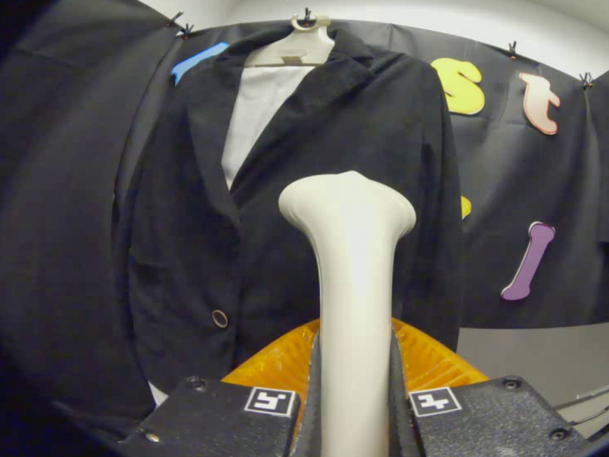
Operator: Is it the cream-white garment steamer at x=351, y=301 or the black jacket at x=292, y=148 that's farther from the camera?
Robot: black jacket
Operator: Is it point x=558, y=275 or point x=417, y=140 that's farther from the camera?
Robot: point x=558, y=275
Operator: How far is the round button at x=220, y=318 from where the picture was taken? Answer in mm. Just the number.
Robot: 260
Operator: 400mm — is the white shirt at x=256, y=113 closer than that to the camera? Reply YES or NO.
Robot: YES
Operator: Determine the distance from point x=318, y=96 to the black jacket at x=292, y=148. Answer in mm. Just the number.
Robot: 74
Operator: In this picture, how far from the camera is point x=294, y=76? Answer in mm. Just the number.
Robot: 282
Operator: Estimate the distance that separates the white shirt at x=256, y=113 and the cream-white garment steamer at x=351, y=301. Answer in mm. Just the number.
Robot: 266
